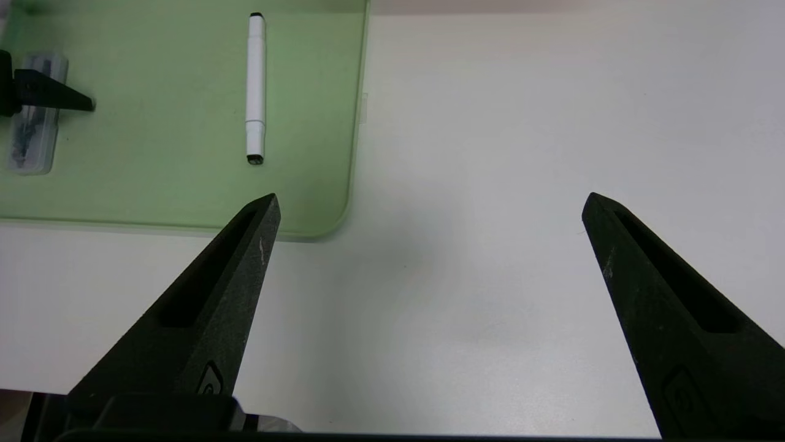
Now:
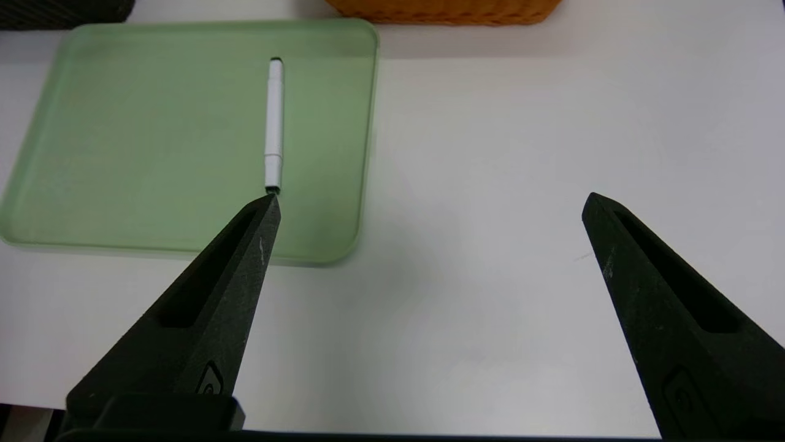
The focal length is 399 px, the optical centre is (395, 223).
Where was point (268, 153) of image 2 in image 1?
[250, 119]
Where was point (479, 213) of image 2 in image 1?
[478, 184]
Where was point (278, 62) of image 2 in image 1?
[259, 18]
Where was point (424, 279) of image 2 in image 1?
[419, 255]
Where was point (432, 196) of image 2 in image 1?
[427, 166]
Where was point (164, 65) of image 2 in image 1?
[134, 22]
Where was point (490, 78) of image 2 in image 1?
[491, 36]
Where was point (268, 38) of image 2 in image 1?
out of view
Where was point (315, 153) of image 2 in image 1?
[301, 119]
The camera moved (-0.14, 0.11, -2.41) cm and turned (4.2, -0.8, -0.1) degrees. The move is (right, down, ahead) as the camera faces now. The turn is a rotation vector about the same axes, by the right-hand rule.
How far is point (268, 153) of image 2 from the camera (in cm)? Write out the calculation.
Match in image 1: (250, 119)
Lens distortion: small
Without the rotation = (250, 119) rotated by (-4.2, 0.8, 0.1) degrees = (259, 150)
Disparity in x = 259 - 268 = -9 px, too small to triangulate
Estimated depth ≈ 38.5 cm
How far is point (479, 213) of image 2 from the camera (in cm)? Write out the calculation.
Match in image 1: (478, 184)
Lens distortion: small
Without the rotation = (478, 184) rotated by (-4.2, 0.8, 0.1) degrees = (483, 213)
Disparity in x = 483 - 479 = 4 px, too small to triangulate
Estimated depth ≈ 36.5 cm
